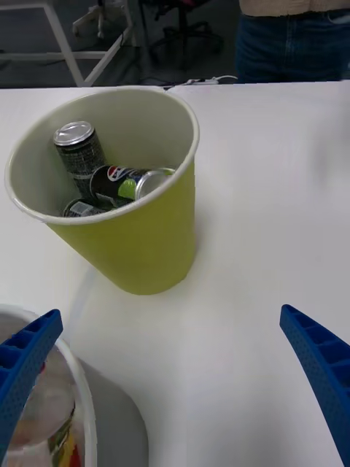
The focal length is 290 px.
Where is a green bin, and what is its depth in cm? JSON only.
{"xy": [138, 248], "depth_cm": 30.4}
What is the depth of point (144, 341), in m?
0.404
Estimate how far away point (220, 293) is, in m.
0.423
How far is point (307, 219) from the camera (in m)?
0.466
